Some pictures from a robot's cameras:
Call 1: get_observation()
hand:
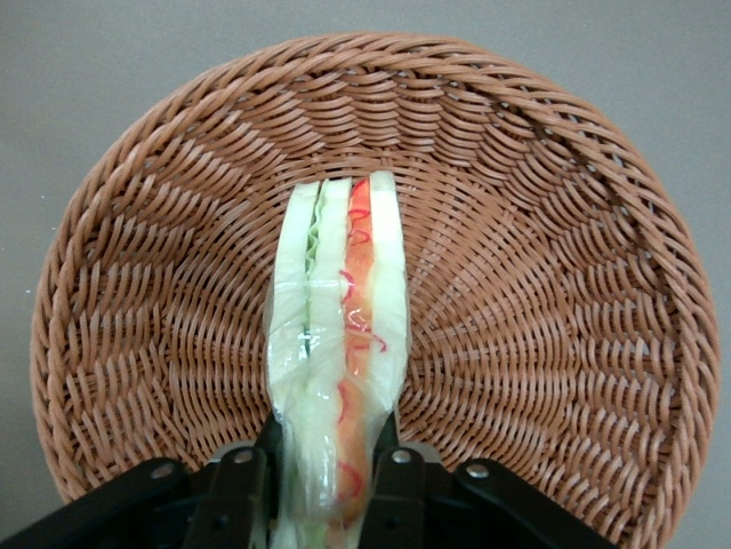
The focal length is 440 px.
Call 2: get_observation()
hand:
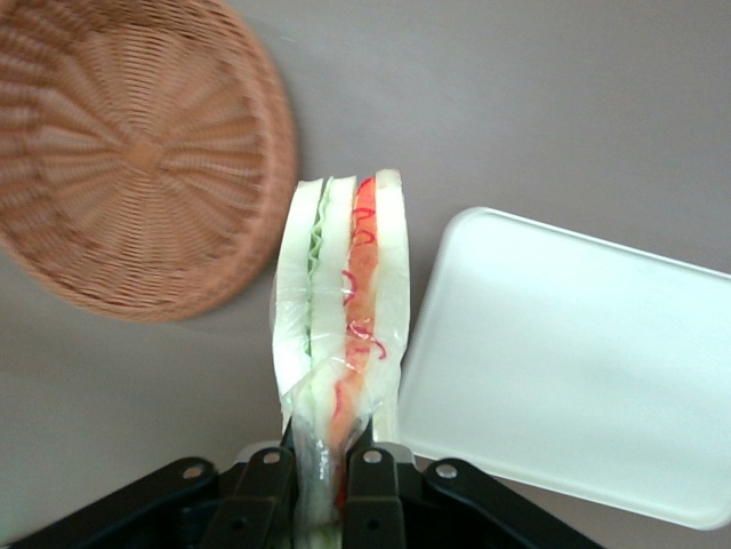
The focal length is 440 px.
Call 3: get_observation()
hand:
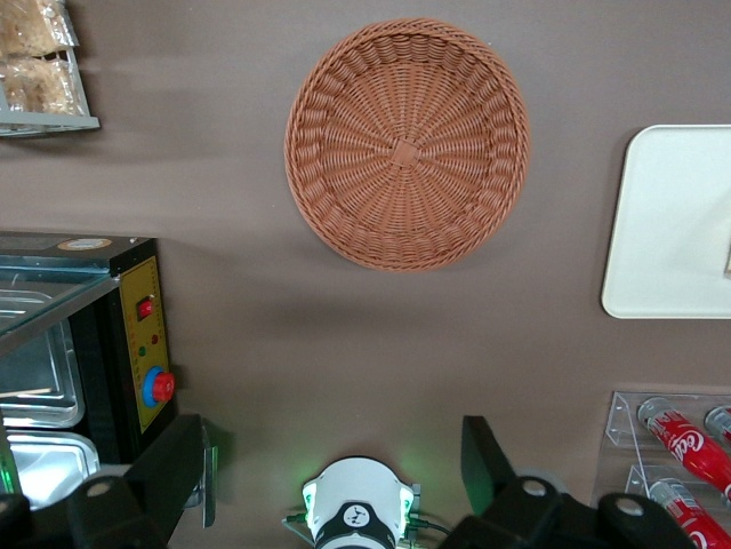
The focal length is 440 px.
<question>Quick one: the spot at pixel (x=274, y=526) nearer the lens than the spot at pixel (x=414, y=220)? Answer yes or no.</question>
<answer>No.</answer>
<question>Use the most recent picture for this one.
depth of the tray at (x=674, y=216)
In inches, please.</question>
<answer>The distance from the camera to the tray at (x=674, y=216) is 23.5 inches.</answer>
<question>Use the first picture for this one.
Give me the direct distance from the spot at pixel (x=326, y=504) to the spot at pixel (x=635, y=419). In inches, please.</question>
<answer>A string stretched from the spot at pixel (x=326, y=504) to the spot at pixel (x=635, y=419) would measure 6.1 inches.</answer>
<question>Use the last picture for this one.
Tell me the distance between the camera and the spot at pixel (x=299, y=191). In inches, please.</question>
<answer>The camera is separated from the spot at pixel (x=299, y=191) by 21.7 inches.</answer>
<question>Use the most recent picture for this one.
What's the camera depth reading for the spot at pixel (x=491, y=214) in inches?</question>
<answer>The range from the camera to the spot at pixel (x=491, y=214) is 21.9 inches.</answer>
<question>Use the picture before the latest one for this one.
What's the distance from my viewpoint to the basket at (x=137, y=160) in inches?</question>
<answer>The basket at (x=137, y=160) lies at roughly 16.1 inches from the camera.</answer>
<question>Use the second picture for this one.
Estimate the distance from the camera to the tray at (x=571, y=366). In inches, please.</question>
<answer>Seen from the camera, the tray at (x=571, y=366) lies at a depth of 17.4 inches.</answer>
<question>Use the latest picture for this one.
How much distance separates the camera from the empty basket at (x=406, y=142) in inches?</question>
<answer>The empty basket at (x=406, y=142) is at a depth of 22.3 inches.</answer>
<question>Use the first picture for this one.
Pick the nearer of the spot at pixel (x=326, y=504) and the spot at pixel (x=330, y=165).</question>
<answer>Of the spot at pixel (x=330, y=165) and the spot at pixel (x=326, y=504), the one nearer the lens is the spot at pixel (x=326, y=504).</answer>
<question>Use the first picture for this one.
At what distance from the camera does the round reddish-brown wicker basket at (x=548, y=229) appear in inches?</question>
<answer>The scene depth at the round reddish-brown wicker basket at (x=548, y=229) is 8.5 inches.</answer>
